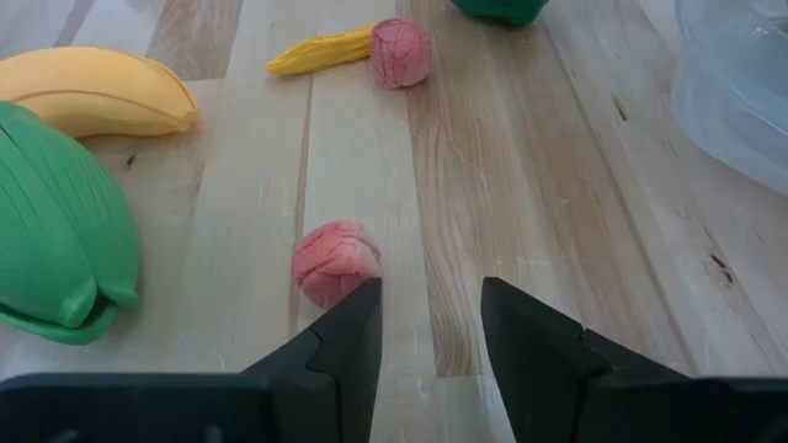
**Question:** To reach the banana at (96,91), does the gripper need to move down or up in the image?
**Answer:** up

**Question:** Is the tool center point of the end effector to the right of the banana? Yes or no?
**Answer:** yes

**Question:** Picture-wise, does getting the banana to the green pod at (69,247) require moving it down or up?
**Answer:** down

**Question:** From the green pod, is the gripper toward the left or right edge of the image?
**Answer:** right

**Question:** Does moving the gripper forward 2 inches result in the fingertips passing the banana? Yes or no?
**Answer:** no

